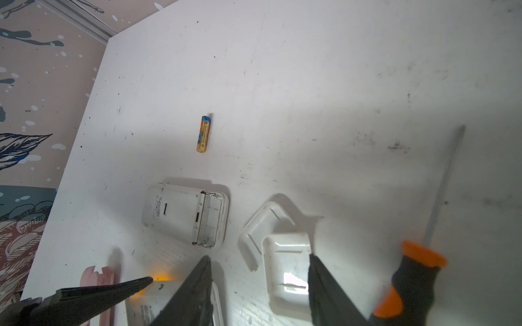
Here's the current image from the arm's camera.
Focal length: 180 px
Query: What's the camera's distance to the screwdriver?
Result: 3.8 in.
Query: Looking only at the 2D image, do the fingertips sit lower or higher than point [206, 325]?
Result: Higher.
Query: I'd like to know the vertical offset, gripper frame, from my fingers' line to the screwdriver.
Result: 0.9 in down.
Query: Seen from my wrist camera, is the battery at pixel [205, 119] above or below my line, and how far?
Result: 1.1 in up.
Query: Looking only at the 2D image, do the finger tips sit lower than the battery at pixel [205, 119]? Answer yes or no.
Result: Yes.
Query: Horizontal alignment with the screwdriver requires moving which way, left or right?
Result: Right.
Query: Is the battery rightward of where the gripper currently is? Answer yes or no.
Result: No.
